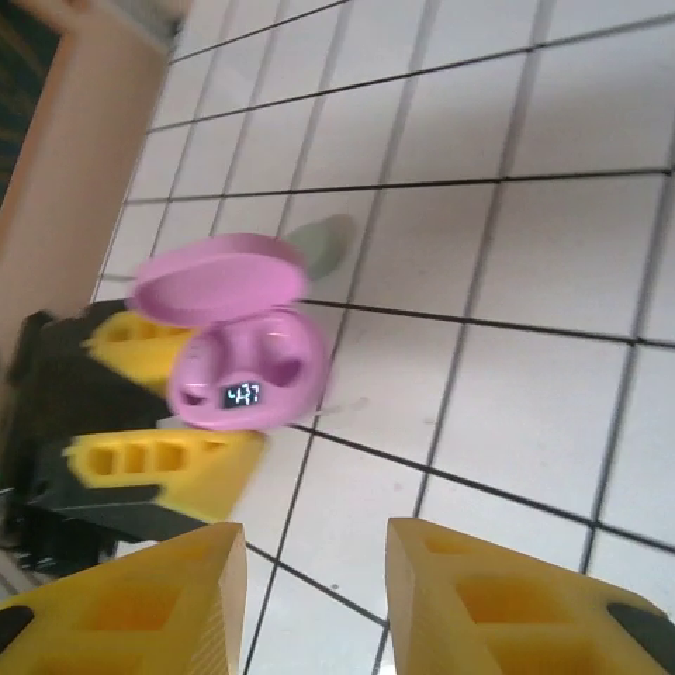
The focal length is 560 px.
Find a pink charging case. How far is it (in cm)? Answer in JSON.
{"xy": [252, 371], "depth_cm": 18.2}
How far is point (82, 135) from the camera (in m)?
0.744
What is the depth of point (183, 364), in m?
0.189
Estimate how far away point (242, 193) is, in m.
0.558
